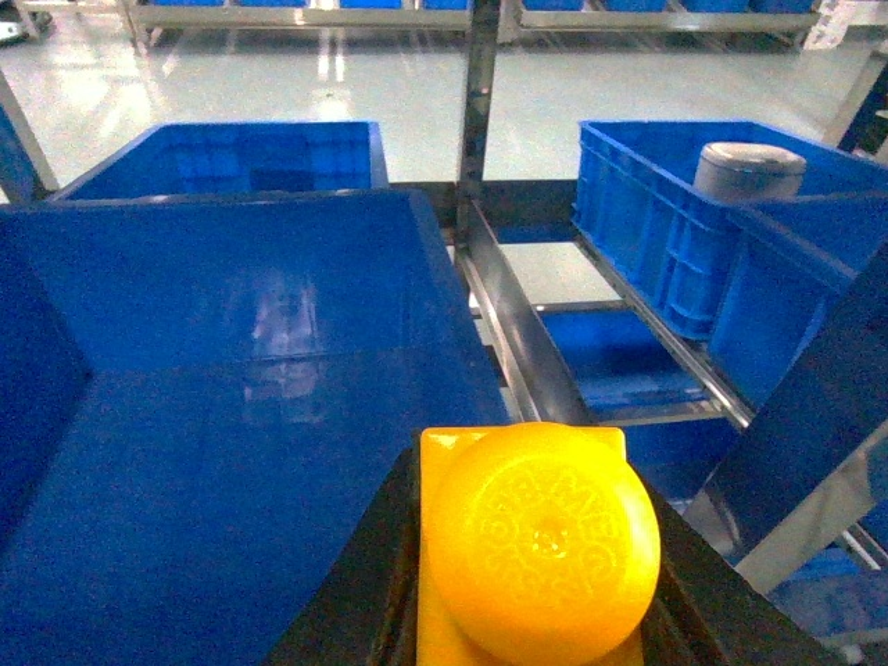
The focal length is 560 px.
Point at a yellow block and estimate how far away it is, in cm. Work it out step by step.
Pixel: (541, 544)
Opposite edges: (421, 544), (658, 544)
Size in the image = 658 - 421 = 237 px
Real size: about 2.9 cm
Depth = focal length * real size / size in the image = 560 * 2.9 / 237 = 6.9 cm
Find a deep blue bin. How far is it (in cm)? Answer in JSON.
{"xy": [189, 158], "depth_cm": 85.8}
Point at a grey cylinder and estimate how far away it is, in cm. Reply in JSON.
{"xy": [736, 172], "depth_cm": 79.2}
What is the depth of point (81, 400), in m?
0.51
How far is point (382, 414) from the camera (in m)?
0.51
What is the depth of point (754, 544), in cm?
23.6
